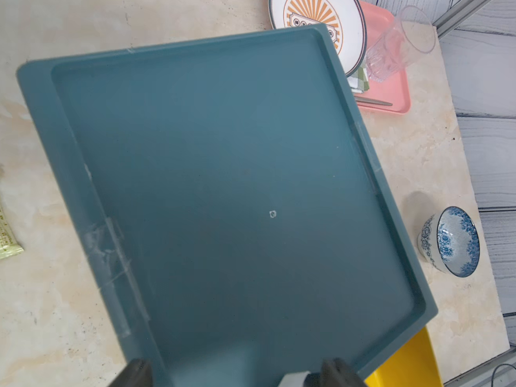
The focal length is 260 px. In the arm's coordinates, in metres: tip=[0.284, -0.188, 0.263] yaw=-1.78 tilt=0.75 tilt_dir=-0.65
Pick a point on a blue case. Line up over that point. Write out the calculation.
Blue case: pixel (229, 171)
Spot straight below the gripper: (203, 343)
Error right in the picture ≈ 0.013 m
Error up in the picture ≈ 0.079 m
Picture right, in the arm's axes = (cos(yaw), sin(yaw)) = (cos(-1.78), sin(-1.78)) = (-0.208, -0.978)
Picture up, in the arm's axes = (-sin(yaw), cos(yaw)) = (0.978, -0.208)
Move = error right * picture right + error up * picture up = 0.013 * (-0.208, -0.978) + 0.079 * (0.978, -0.208) = (0.075, -0.029) m
Goal = tip + move = (0.284, -0.188) + (0.075, -0.029) = (0.359, -0.217) m
Distance to move = sqrt(0.075^2 + (-0.029)^2) = 0.080 m
Lined up before moving (within 0.02 m)? 0.080 >= 0.02, so no
